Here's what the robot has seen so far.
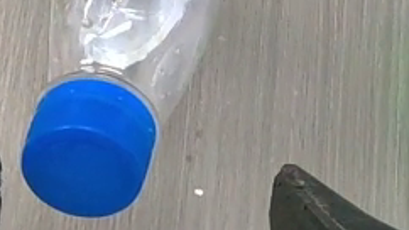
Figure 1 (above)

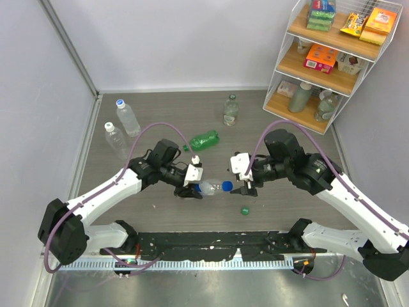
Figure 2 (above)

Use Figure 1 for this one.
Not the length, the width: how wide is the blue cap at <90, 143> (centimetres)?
2.8 centimeters
